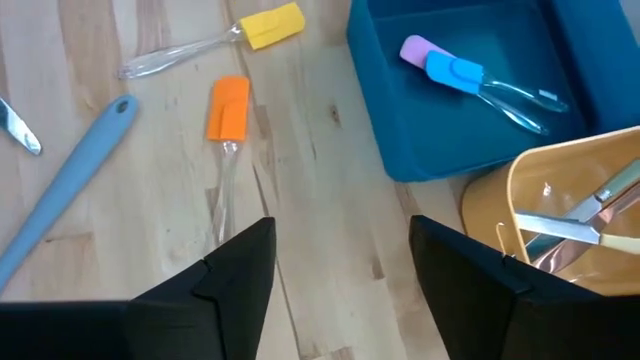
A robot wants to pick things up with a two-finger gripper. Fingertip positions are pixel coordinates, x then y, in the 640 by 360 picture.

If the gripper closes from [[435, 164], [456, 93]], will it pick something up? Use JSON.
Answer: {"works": false, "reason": "finger_hits_object"}

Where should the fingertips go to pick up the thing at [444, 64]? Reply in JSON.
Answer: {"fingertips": [[426, 95], [447, 48]]}

